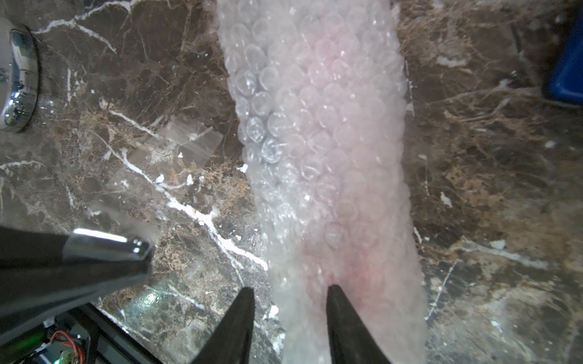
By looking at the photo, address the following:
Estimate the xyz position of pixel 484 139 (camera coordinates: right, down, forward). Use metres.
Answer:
(0.117, -0.023, 0.122)

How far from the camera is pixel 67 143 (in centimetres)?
26.3

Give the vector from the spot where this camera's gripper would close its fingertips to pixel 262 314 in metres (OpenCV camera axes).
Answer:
(-0.025, 0.057, 0.082)

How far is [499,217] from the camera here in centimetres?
12.1

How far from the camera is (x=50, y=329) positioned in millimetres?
267

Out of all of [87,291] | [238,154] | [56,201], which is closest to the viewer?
[87,291]

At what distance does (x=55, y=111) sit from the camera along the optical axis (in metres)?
0.269

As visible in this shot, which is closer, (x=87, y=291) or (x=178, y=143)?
(x=87, y=291)

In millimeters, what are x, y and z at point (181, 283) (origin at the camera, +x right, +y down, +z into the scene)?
(-111, 97, 207)

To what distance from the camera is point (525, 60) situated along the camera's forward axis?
0.115 m

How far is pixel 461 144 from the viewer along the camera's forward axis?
0.414 ft

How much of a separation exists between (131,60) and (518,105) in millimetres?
328

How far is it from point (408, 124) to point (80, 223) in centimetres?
38.0

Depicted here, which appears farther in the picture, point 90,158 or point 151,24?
point 90,158

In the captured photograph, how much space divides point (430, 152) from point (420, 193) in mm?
26

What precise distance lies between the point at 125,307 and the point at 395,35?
36.3cm

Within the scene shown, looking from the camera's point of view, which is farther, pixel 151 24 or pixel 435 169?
pixel 151 24

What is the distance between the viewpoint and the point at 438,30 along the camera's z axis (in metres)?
0.128

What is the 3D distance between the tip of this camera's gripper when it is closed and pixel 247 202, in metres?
0.097

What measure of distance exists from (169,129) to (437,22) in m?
0.231

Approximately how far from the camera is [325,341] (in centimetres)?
9.6

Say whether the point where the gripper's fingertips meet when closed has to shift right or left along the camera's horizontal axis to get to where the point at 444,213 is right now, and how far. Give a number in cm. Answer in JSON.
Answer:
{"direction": "right", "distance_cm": 9.8}

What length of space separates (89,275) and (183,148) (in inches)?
5.90

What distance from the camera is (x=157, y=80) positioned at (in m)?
0.208

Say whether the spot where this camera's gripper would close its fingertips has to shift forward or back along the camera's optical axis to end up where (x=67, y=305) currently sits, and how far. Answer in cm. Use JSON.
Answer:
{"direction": "back", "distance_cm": 2.0}

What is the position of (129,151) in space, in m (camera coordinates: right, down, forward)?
(-0.177, -0.030, 0.225)

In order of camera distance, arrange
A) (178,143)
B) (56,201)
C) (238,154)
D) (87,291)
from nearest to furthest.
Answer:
(87,291) < (238,154) < (178,143) < (56,201)
